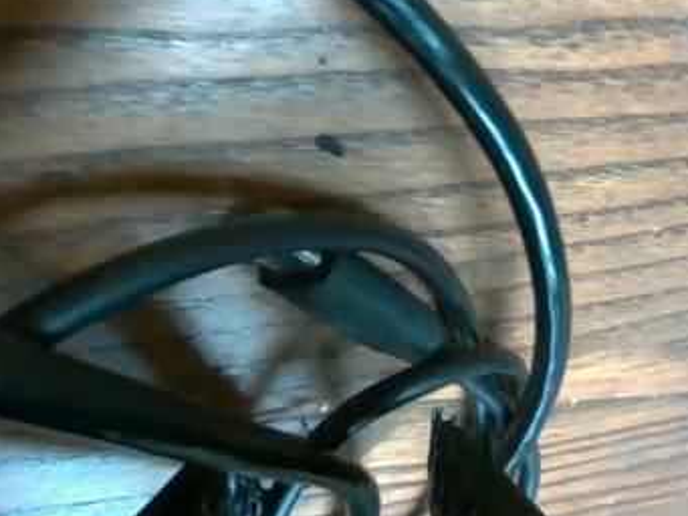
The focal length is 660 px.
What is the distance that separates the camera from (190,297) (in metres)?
0.079

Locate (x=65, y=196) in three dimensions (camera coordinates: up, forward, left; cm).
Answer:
(0.6, 6.7, 2.8)

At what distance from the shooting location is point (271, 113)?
70 mm

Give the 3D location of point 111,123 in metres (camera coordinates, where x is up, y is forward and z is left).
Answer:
(0.013, 0.065, 0.023)

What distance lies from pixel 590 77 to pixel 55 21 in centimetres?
6.4

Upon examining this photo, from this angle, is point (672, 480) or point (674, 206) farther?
point (672, 480)

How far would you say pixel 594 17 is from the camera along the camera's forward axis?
79mm

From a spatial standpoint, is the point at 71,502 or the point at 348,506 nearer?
the point at 71,502

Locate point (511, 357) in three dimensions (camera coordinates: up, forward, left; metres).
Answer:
(-0.016, 0.105, -0.027)

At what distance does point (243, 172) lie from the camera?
7.3 centimetres

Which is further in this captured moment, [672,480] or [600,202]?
[672,480]

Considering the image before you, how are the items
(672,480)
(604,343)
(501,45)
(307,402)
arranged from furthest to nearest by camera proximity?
(672,480), (604,343), (307,402), (501,45)

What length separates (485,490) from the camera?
7.2 cm

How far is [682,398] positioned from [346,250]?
4.07 inches

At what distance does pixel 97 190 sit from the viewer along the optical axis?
68 millimetres

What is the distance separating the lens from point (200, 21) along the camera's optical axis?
2.45 inches

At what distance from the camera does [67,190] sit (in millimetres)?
67

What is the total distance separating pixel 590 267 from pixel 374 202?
4.4 centimetres

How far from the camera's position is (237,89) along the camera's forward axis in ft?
0.222

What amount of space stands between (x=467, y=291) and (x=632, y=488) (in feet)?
0.313

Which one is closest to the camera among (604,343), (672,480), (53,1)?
(53,1)

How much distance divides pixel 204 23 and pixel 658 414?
0.130 metres
